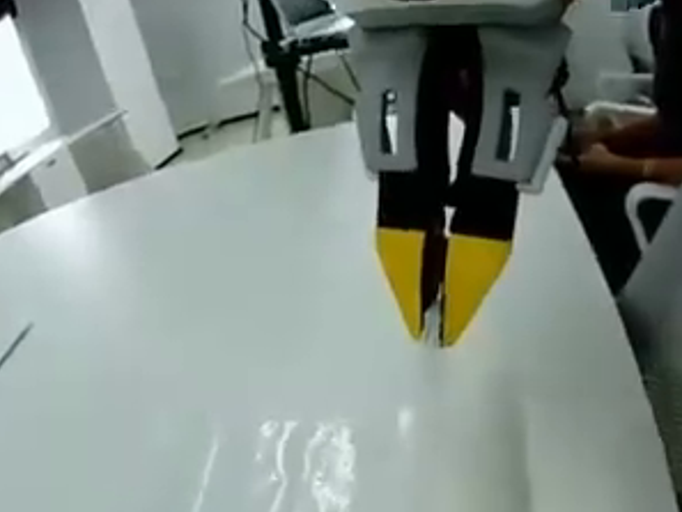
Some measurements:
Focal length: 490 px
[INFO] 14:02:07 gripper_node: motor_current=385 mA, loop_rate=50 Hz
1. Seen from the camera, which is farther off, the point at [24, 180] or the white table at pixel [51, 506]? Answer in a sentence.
The point at [24, 180] is the more distant one.
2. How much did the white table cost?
The photo can't show what the table cost.
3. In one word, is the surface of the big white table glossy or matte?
Glossy
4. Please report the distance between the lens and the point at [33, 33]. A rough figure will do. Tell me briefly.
Roughly 12ft from the viewpoint.
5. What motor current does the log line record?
The log line records a motor current of 385 mA.
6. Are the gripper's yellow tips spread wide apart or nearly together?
The yellow tips are nearly together, with only a narrow gap between them.
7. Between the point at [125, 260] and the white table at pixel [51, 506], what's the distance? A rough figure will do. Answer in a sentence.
I'd say 1ft.
